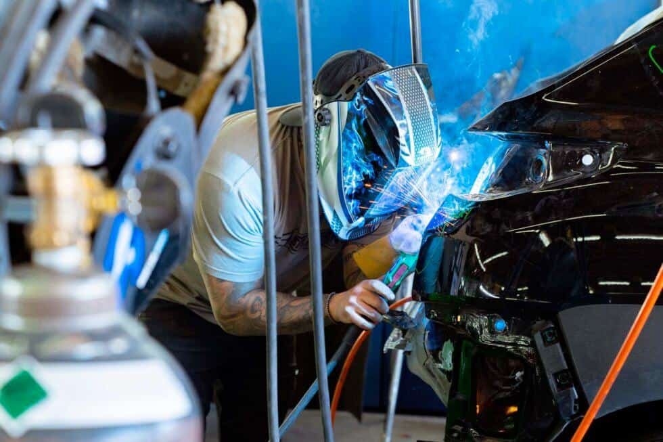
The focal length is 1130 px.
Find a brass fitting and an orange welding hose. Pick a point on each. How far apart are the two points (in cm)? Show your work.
Brass fitting: at (67, 206), depth ≈ 111.3 cm
Orange welding hose: at (352, 359), depth ≈ 232.6 cm
Offset in the image plane ≈ 42.4 cm
Depth offset = 232.6 − 111.3 = 121.3 cm
Distance = √(offset in the image plane² + depth offset²) = √(42.4² + 121.3²) = 128.5 cm
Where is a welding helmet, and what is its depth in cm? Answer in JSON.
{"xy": [374, 145], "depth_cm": 213.2}
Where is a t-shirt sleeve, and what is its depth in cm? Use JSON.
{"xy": [226, 231], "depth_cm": 204.9}
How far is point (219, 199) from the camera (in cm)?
203.2
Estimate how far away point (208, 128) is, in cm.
129.3
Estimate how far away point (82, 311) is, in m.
1.096
